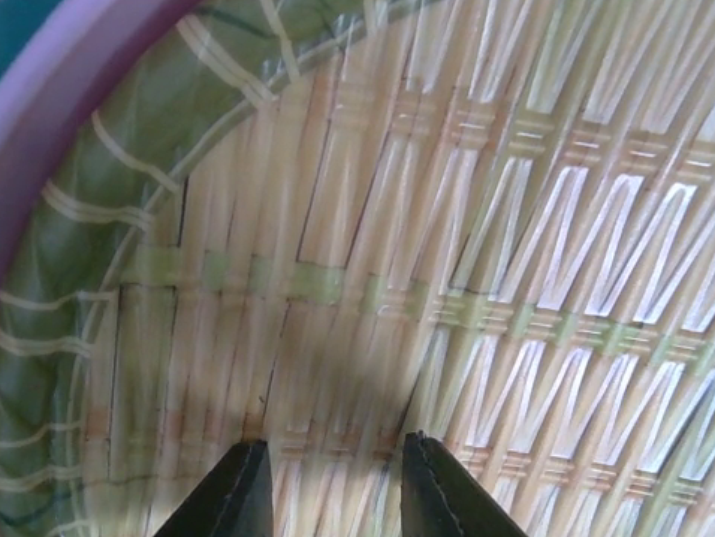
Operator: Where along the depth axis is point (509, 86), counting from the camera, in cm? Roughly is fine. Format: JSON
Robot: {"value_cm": 8}
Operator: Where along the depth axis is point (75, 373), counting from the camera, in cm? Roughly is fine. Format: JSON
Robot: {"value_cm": 9}
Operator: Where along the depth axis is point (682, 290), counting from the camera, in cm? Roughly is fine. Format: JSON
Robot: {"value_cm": 9}
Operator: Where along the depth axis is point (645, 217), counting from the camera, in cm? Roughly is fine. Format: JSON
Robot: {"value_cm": 9}
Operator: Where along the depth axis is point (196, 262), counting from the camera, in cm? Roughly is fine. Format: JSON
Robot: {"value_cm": 8}
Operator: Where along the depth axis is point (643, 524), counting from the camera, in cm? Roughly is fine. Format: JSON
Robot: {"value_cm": 11}
